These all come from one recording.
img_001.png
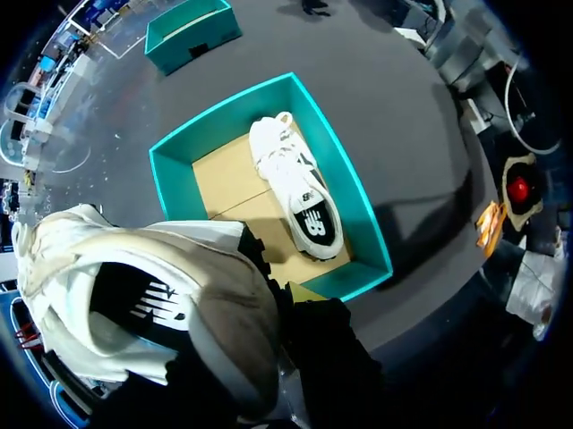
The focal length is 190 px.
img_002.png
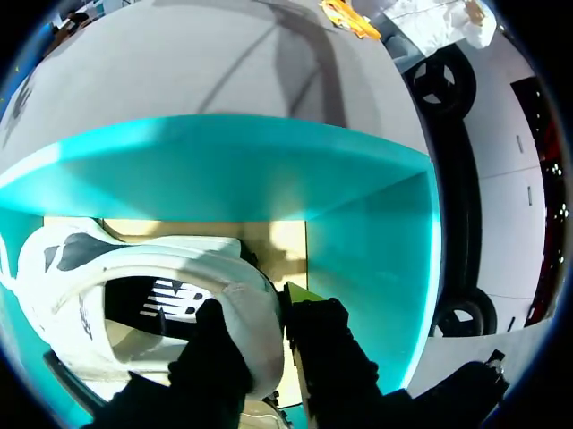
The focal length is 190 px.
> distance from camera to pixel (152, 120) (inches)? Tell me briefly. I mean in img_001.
Roughly 17 inches.
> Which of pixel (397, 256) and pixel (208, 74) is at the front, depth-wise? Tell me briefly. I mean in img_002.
Pixel (397, 256), I think.
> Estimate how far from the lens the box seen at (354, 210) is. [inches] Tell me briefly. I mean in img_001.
I'd estimate 11 inches.
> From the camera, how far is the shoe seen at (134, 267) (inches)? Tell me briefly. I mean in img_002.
It's about 3 inches away.
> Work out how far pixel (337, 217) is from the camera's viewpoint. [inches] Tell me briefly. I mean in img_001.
Maybe 12 inches.
